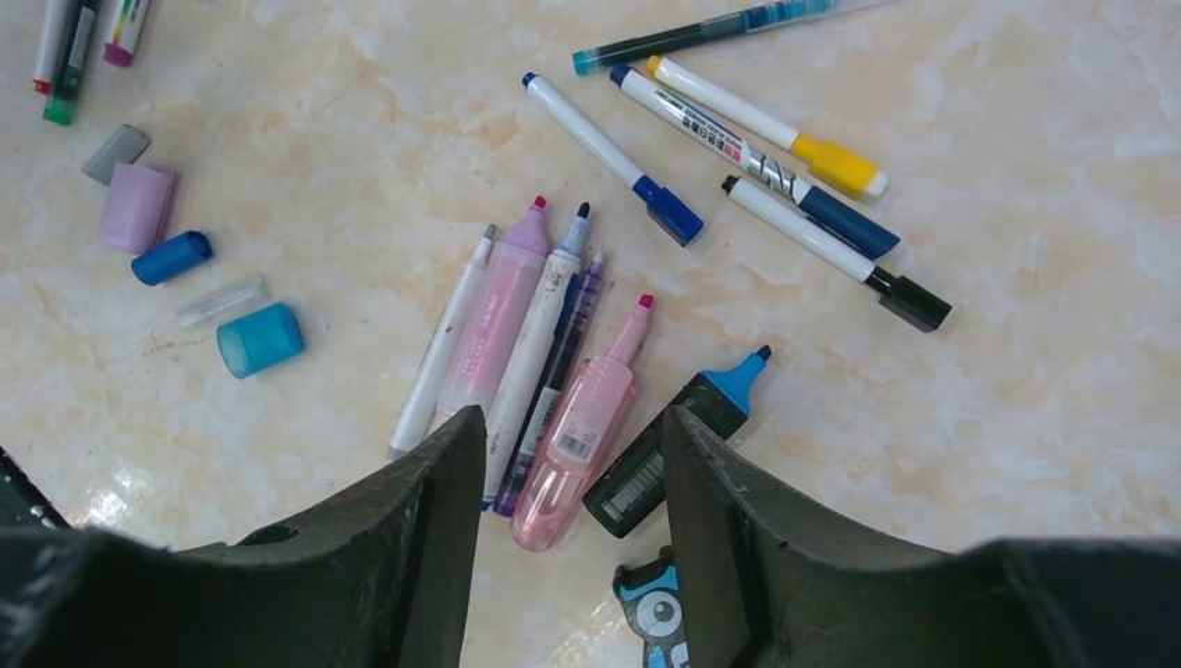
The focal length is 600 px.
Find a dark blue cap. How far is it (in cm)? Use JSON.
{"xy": [183, 253], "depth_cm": 27.4}
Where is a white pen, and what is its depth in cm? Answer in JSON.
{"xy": [415, 416], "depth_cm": 25.9}
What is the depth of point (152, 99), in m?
0.296
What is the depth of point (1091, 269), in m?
0.246
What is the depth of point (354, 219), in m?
0.280
